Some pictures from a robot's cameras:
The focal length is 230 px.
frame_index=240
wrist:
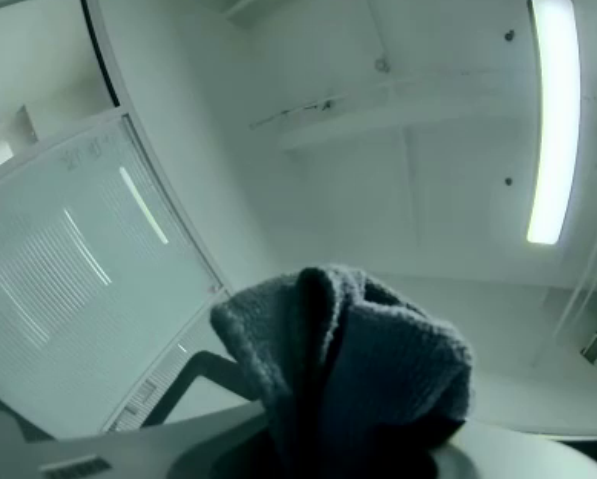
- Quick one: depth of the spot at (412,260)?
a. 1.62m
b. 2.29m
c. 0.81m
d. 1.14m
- b.
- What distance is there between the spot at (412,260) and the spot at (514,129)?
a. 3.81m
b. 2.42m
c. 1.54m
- c.
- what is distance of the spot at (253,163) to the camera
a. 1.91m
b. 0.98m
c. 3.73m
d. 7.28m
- a.
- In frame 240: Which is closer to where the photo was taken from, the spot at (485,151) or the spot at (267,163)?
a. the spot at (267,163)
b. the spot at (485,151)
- b.
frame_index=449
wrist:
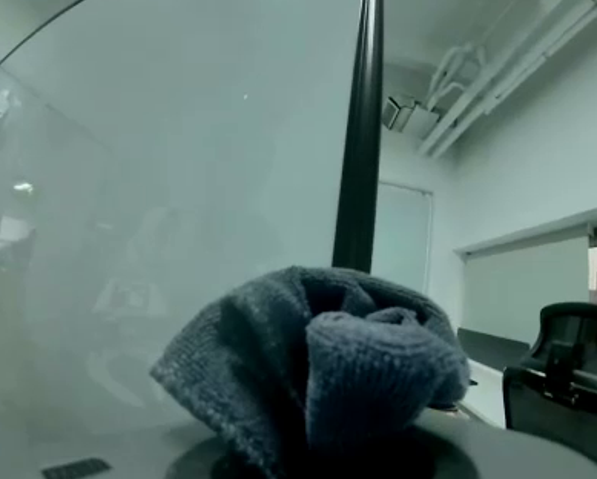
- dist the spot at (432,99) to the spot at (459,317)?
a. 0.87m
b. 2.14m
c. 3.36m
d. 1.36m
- b.
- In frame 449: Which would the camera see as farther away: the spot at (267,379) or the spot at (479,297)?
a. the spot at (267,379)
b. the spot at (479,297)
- b.
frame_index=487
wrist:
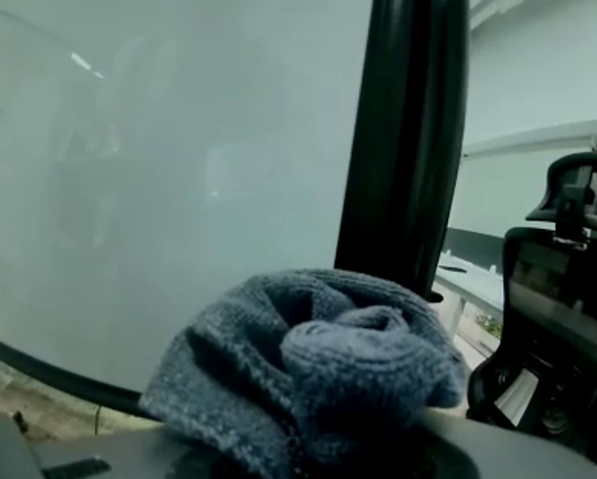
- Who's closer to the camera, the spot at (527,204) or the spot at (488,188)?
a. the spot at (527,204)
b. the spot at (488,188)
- a.
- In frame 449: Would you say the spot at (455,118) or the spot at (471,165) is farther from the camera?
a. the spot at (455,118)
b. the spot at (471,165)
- b.
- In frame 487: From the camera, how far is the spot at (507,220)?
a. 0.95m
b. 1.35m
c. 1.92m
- b.
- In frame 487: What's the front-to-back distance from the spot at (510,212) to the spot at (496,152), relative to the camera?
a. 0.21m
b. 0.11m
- a.
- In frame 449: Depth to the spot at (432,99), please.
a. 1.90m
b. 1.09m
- a.
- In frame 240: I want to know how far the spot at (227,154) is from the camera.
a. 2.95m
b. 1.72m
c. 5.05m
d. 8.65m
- b.
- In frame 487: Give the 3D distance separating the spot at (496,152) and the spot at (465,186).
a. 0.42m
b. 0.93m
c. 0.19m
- a.
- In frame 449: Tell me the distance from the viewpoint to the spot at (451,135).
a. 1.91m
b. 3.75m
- a.
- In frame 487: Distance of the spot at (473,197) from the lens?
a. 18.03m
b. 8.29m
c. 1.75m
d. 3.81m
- c.
